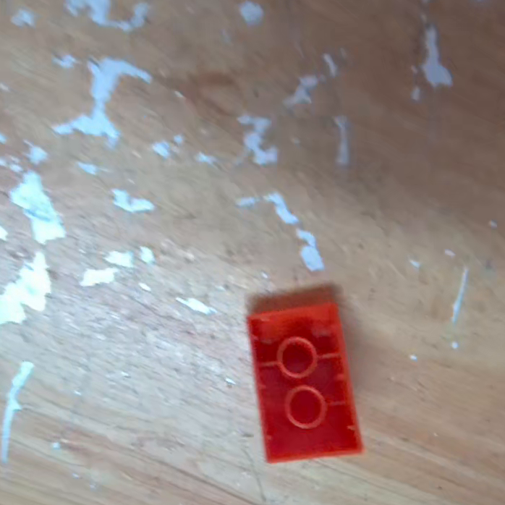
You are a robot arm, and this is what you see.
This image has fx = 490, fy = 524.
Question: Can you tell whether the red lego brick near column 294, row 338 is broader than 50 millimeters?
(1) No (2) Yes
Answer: 1

